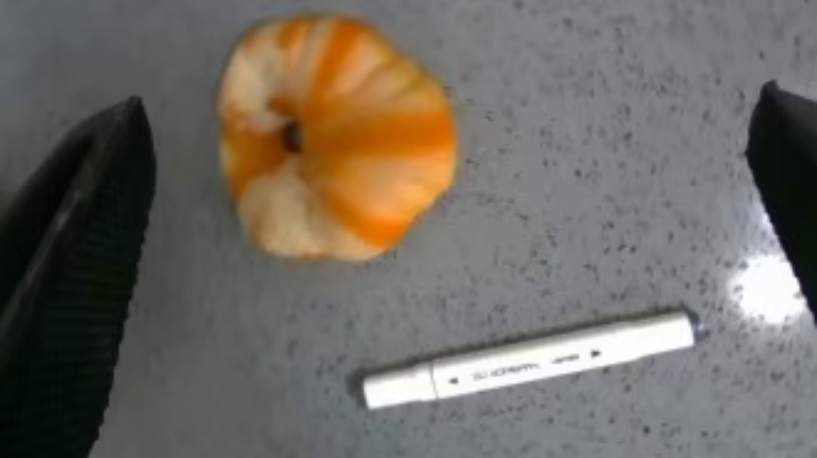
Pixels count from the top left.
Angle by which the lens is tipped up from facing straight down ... 12°
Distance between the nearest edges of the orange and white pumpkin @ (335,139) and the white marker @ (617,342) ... 5.4 cm
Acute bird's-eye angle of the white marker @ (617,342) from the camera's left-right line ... 15°
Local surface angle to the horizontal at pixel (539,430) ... 0°
